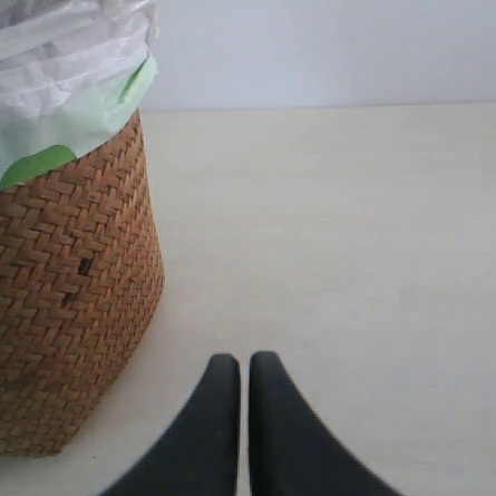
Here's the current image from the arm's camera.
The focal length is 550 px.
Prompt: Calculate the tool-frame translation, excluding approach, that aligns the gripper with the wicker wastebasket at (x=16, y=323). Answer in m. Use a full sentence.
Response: The alignment correction needed for the wicker wastebasket at (x=16, y=323) in the gripper's frame is 0.101 m to the left and 0.046 m down.

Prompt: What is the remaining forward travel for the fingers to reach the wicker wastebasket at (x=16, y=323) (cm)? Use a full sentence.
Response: The gripper's remaining advance to be level with the wicker wastebasket at (x=16, y=323) is 11.7 cm.

